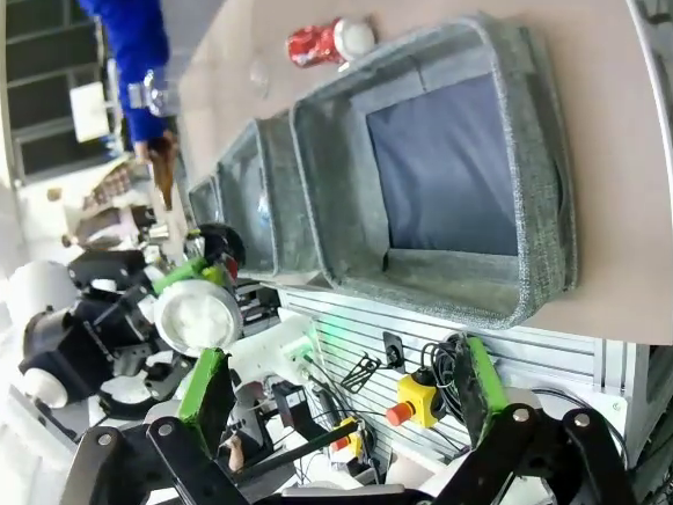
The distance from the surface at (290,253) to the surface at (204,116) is 67.6 cm.
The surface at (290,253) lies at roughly 54.4 cm from the camera.
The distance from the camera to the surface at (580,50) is 24.5 cm.
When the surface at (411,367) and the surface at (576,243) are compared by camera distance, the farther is the surface at (411,367).
